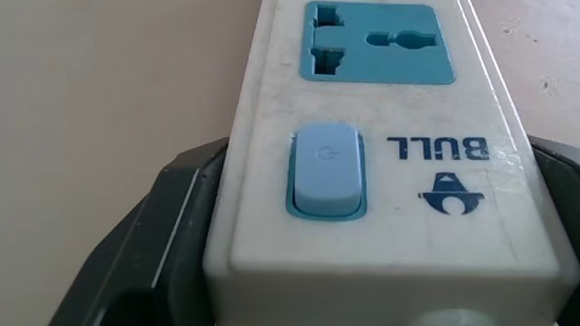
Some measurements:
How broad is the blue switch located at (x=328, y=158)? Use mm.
12 millimetres
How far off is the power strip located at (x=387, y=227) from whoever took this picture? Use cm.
7.2 centimetres
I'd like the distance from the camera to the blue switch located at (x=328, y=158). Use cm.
7.9 centimetres
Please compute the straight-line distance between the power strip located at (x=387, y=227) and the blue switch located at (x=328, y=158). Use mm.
15 millimetres
